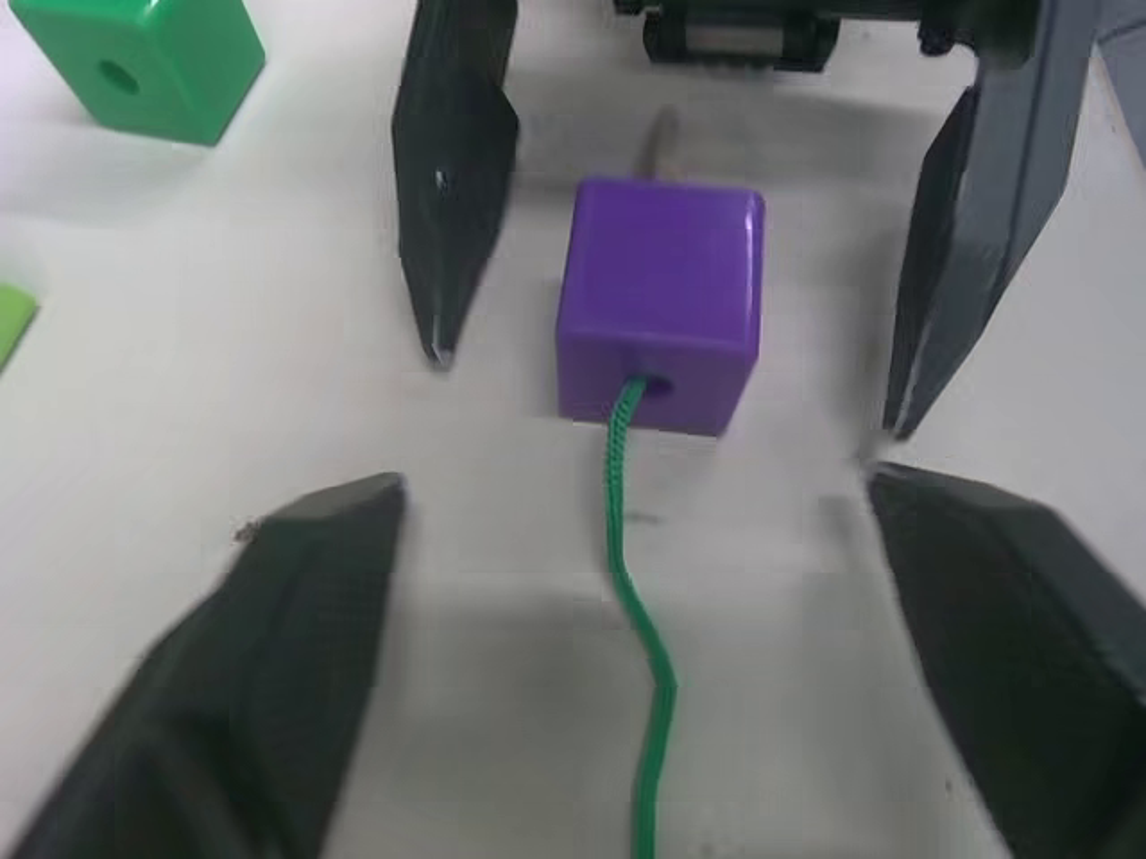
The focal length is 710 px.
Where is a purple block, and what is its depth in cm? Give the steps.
Position in the image: (667, 258)
Endpoints: (651, 426), (670, 186)
Apparent size = sqrt((670 - 651)^2 + (426 - 186)^2) = 241 px
Physical size ≈ 3.7 cm
Distance = focal length * physical size / apparent size = 710 * 3.7 / 241 = 10.9 cm
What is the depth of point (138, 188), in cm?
14.8
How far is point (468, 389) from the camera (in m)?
0.124
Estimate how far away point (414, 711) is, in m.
0.100
